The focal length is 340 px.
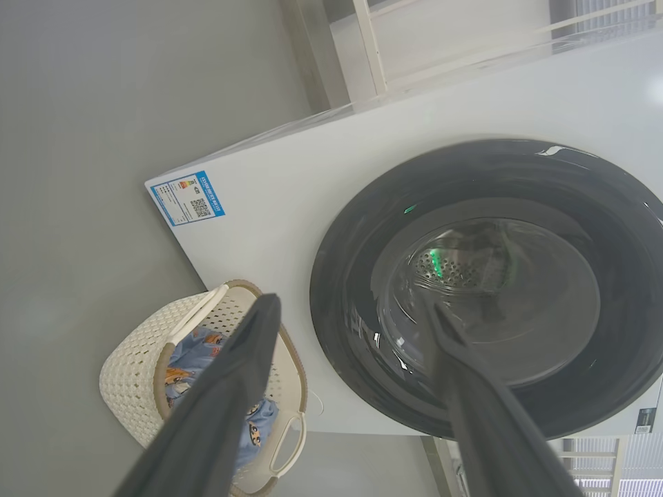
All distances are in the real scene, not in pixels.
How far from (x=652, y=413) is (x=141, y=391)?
27.18 inches

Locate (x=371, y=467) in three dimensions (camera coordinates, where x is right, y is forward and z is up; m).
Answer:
(0.132, 1.117, -0.717)

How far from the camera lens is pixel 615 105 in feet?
0.96

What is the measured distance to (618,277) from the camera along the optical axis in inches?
14.76

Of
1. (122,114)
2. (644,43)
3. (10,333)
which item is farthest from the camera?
(122,114)

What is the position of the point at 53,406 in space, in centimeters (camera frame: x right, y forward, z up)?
(-29.1, 37.0, -16.6)

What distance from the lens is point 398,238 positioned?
40.9cm

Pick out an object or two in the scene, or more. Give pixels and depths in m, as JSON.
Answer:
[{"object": "door", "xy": [502, 289], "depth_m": 0.474}]

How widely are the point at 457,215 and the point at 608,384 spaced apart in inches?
12.57

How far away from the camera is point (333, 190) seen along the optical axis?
0.41 metres

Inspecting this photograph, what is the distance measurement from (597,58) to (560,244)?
8.06 inches

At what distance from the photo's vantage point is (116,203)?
47.4 centimetres

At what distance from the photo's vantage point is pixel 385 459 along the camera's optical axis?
1.23 metres

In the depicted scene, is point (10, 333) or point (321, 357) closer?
point (10, 333)

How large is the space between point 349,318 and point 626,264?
0.34 metres

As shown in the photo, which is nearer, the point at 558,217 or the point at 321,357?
the point at 558,217

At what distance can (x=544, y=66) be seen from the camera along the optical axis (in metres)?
0.30

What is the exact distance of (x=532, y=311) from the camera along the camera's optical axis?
0.47 m
